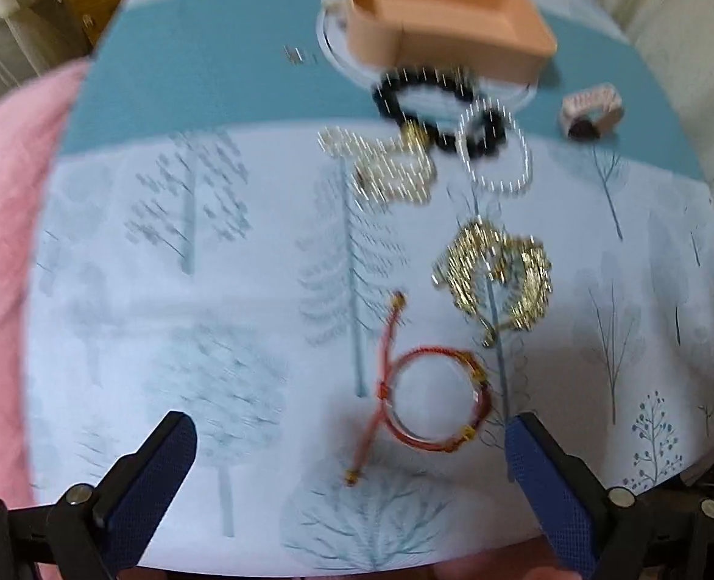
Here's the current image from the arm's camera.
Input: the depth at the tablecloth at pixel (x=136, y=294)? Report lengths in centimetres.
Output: 20.5 cm
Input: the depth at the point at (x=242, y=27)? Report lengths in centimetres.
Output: 27.1 cm
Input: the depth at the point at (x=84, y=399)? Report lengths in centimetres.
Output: 18.5 cm
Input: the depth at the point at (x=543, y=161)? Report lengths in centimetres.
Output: 25.2 cm
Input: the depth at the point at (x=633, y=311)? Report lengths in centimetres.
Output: 22.7 cm
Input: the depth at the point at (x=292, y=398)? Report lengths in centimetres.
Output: 19.8 cm
